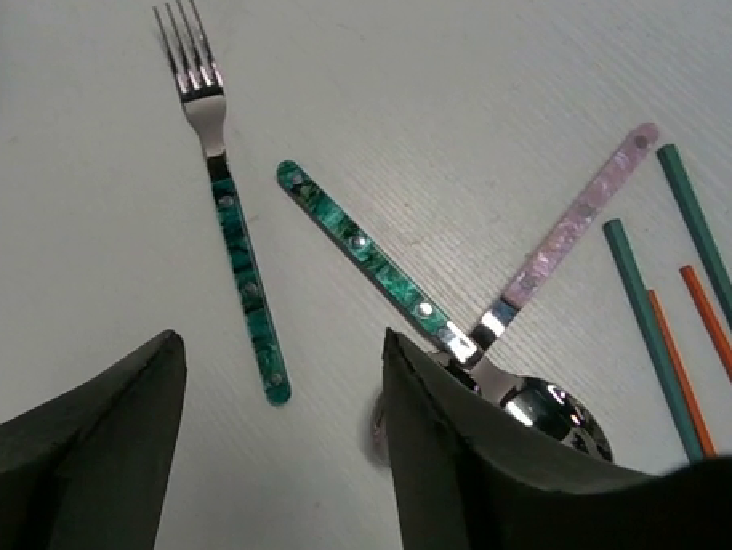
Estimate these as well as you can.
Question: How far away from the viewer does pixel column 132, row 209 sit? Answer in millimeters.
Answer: 322 millimeters

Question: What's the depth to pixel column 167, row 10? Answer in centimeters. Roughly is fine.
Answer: 34 centimeters

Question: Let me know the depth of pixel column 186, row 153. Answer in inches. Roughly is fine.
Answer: 13 inches

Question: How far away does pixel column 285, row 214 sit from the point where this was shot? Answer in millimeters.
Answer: 322 millimeters

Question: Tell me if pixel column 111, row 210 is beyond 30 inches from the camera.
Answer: No

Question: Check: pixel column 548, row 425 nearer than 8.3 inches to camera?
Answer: No

